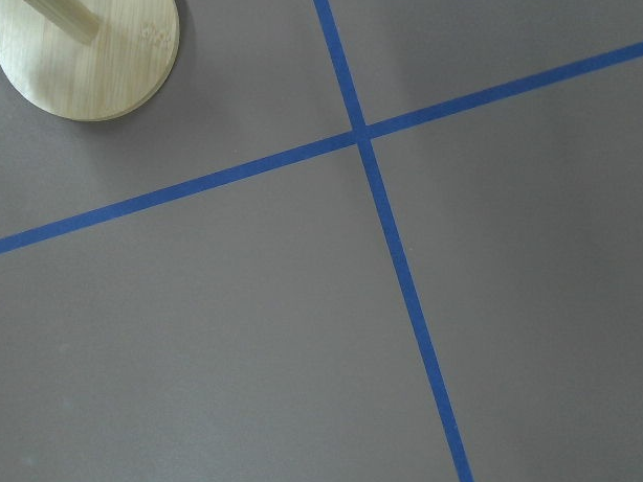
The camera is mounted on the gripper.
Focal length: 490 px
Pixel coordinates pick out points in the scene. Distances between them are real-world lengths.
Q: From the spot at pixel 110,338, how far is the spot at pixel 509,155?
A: 31.6cm.
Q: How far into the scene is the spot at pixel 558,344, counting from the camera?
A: 35.4cm.
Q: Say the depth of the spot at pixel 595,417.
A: 35.6cm.
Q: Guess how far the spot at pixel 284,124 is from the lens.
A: 34.8cm.
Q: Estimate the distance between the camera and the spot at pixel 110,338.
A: 35.3cm.
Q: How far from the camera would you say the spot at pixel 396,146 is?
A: 34.9cm.
